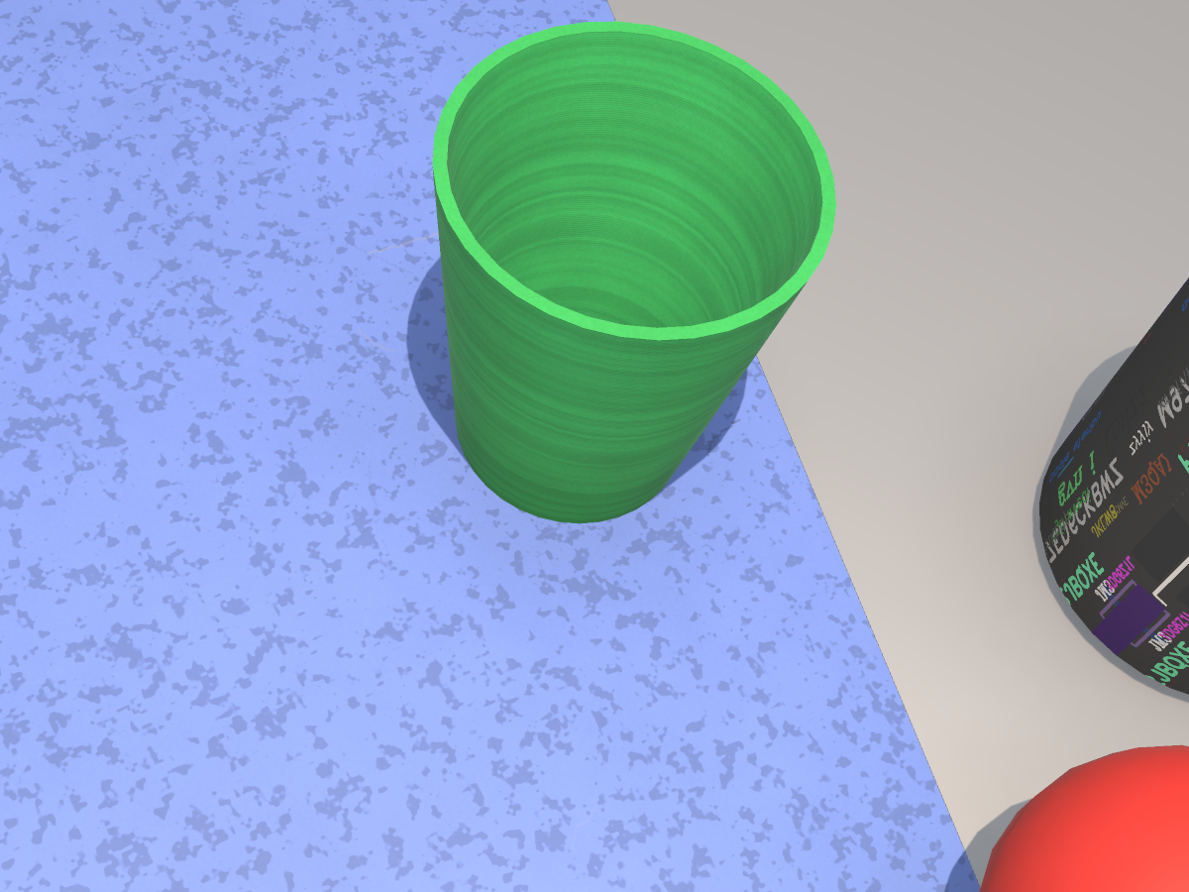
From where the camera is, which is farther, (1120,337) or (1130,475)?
(1120,337)

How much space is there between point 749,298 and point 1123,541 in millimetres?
106

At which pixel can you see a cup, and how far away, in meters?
(618, 232), 0.418 meters

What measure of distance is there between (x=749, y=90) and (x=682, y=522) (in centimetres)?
11.3

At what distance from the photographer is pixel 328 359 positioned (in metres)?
0.435

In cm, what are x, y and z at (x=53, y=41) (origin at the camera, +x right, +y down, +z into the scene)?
(-15.5, -11.6, 47.6)

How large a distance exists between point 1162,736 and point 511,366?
0.192 metres

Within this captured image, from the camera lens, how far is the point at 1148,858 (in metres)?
0.318

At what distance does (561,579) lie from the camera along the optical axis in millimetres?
412

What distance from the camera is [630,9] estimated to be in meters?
0.517

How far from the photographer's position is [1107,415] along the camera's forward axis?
40.1 centimetres

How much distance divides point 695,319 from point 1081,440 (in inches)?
4.00

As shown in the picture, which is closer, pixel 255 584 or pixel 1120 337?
pixel 255 584

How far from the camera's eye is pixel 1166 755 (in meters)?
0.341

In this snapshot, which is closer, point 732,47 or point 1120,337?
point 1120,337

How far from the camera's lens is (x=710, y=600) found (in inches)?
16.35

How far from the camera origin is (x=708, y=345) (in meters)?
0.336

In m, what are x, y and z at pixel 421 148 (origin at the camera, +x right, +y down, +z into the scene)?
(-0.050, -0.085, 0.476)
